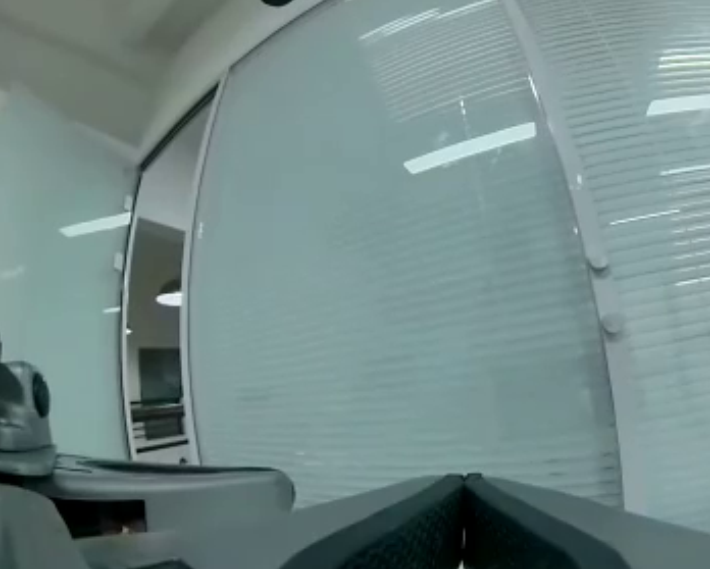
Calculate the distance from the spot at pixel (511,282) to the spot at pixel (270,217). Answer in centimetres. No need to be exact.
Estimated: 61 centimetres.
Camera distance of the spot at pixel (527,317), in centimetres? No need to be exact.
I'd say 40 centimetres.
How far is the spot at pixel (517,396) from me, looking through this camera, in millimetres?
The camera is 391 millimetres from the spot at pixel (517,396).
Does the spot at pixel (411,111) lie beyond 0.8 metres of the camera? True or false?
false
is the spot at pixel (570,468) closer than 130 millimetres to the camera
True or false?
false
